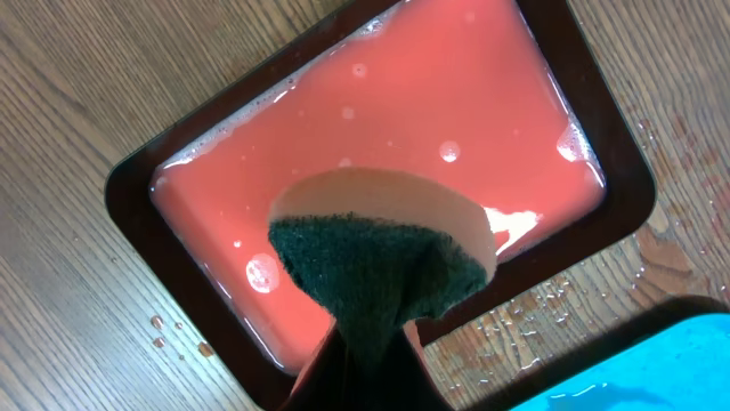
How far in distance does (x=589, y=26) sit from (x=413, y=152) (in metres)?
0.131

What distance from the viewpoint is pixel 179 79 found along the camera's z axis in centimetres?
23.5

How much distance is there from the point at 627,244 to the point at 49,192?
0.397m

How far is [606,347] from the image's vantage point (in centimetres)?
26.6

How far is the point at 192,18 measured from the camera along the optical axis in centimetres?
22.8

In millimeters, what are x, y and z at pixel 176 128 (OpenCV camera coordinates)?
(-104, -43, 202)

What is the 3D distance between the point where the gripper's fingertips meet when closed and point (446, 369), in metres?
0.206

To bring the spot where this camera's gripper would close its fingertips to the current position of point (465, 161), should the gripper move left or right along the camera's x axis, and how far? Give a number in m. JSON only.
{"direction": "right", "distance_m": 0.064}

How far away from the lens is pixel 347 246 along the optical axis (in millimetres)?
79

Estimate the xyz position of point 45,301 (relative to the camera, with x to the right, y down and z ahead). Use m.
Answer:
(-0.234, 0.070, 0.267)

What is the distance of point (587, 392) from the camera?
0.269 m

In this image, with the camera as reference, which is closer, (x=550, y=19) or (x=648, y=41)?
(x=550, y=19)

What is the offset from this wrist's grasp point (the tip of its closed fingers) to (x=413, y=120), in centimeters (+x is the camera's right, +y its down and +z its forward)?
(3.1, -8.7, 13.5)

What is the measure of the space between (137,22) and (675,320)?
41.3 cm

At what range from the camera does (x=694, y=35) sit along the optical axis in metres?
0.224

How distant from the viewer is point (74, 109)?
240mm

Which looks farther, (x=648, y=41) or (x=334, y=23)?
(x=648, y=41)

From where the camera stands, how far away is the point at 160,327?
27.0 cm

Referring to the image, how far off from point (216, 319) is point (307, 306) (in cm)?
6.0

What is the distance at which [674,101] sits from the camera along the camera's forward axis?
23.1 cm

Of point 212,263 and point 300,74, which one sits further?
point 212,263

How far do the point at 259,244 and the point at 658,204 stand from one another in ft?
0.879

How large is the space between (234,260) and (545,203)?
20.9 cm

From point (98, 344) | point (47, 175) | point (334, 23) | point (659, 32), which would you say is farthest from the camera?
point (98, 344)

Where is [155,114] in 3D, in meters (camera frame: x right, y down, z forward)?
(-0.137, -0.060, 0.240)

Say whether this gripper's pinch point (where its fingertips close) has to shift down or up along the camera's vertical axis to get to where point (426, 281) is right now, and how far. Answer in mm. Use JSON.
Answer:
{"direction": "up", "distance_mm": 17}

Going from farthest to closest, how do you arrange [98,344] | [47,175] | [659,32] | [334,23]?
[98,344], [47,175], [659,32], [334,23]
